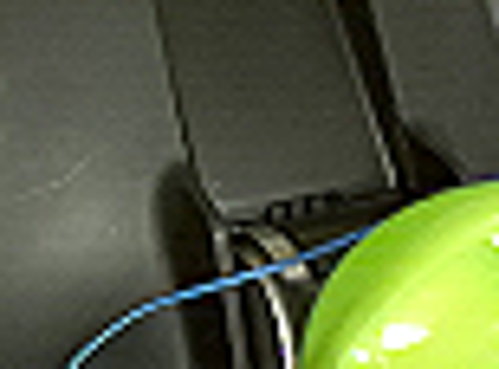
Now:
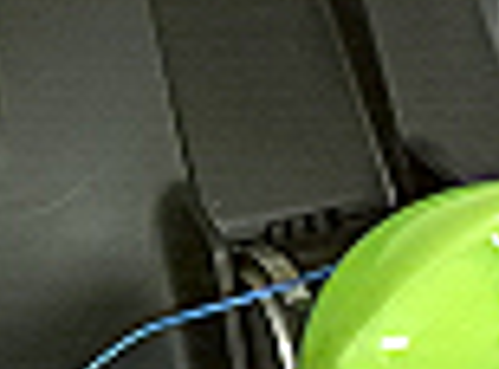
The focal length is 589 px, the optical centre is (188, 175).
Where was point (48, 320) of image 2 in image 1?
[48, 300]
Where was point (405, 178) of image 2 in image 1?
[405, 158]
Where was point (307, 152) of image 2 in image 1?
[307, 135]
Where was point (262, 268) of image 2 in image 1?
[262, 249]
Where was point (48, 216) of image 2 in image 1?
[48, 198]
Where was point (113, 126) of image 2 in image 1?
[112, 107]
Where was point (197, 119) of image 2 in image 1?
[197, 102]
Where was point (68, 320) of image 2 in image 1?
[67, 300]
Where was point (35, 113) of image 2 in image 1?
[35, 94]
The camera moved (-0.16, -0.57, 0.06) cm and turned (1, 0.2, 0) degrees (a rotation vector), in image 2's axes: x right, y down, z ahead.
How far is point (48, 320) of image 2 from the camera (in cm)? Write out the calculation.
Match in image 1: (48, 300)
Lens distortion: small
Without the rotation = (48, 300) rotated by (-1, -0.2, 0) degrees = (45, 311)
Disparity in y = 311 − 320 = -9 px, too small to triangulate
Depth ≈ 39.2 cm
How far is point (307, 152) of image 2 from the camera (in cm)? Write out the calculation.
Match in image 1: (307, 135)
Lens distortion: small
Without the rotation = (307, 135) rotated by (-1, -0.2, 0) degrees = (305, 145)
Disparity in y = 145 − 152 = -7 px, too small to triangulate
Depth ≈ 50.1 cm
